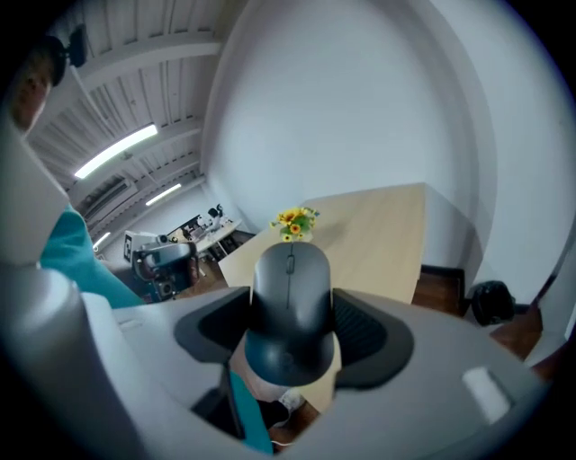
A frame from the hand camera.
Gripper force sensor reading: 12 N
Prompt: Looking at this photo, what's the depth of the spot at (283, 207) (m)? Reply in plain English.
Response: Depth: 1.8 m.

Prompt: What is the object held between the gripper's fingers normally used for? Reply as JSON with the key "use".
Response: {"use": "moving the pointer and clicking on a computer"}

Prompt: How far is the spot at (186, 146) from me, looking through this camera (m)? Reply in plain English.
Response: About 2.7 m.

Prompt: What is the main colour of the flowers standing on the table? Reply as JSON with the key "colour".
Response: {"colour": "yellow"}

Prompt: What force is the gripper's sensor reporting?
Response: The gripper's force sensor is reporting 12 N.

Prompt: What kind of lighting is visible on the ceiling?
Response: Long, bright white strip lights are lit on the ceiling.

Prompt: For this image, determine the depth of the spot at (185, 223). In m, please. Reply in plain English.
Response: I'd say 4.3 m.

Prompt: Ranking the spot at (275, 102) and the dark grey computer mouse at (290, 297) by distance from the camera, which comes out farther? Reply in plain English.
Response: The spot at (275, 102), by depth.

